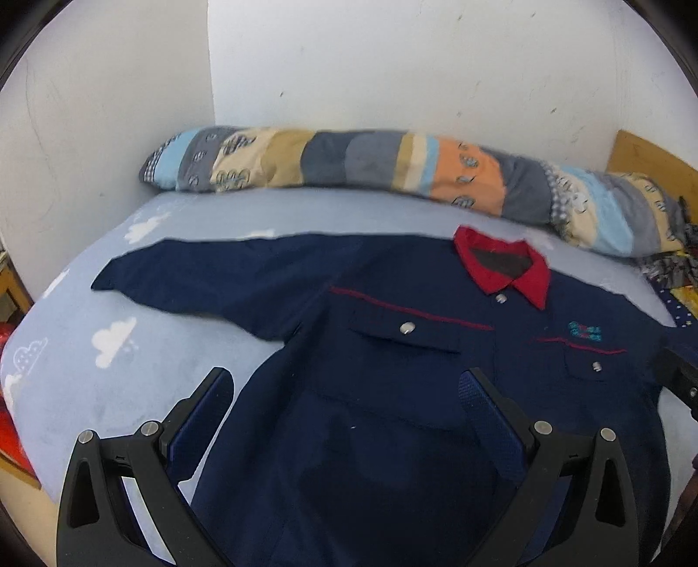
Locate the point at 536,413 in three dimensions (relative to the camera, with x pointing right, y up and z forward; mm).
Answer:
(190, -121, 199)

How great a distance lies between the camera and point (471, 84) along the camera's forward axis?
2.401 feet

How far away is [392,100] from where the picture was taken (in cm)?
85.4

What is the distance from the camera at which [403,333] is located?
11.09 inches

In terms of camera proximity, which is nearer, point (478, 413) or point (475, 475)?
point (478, 413)

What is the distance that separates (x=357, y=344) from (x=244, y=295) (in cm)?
15.8

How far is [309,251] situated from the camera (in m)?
0.406

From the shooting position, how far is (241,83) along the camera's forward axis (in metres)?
0.859

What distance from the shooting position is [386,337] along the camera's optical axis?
0.912 ft

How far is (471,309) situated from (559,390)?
0.503 ft

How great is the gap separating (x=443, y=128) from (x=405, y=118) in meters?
0.157

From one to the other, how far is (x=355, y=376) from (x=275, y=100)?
1169 millimetres

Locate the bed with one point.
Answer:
(87, 349)

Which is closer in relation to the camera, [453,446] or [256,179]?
[453,446]

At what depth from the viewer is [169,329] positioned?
0.298m

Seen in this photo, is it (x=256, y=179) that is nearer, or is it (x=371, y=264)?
(x=371, y=264)

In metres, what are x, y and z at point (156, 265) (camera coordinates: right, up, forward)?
(-0.336, 0.048, 0.388)

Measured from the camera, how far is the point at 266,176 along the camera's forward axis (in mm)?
628
